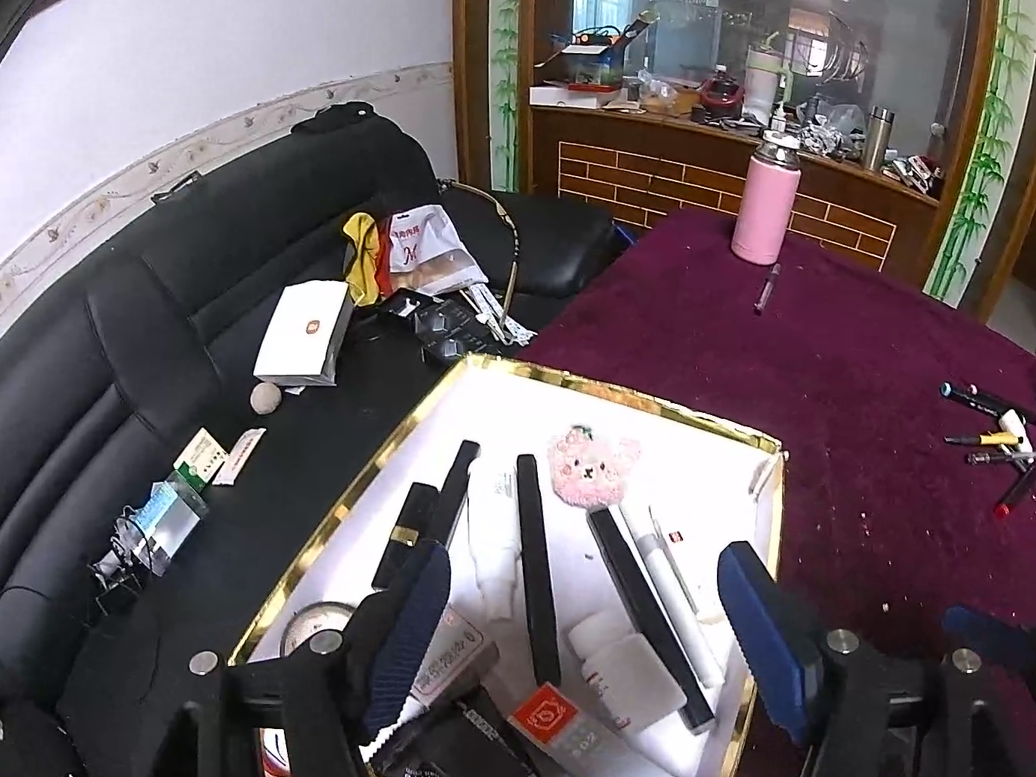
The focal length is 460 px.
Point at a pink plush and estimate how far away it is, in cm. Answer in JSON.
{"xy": [593, 472], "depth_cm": 27.3}
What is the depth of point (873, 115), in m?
0.82
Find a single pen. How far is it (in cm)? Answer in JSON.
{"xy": [767, 286], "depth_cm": 50.8}
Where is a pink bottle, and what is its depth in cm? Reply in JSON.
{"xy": [766, 201], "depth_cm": 50.1}
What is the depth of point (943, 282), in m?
1.08
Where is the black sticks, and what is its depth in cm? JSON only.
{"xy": [535, 566], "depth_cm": 24.3}
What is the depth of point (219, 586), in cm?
52.3
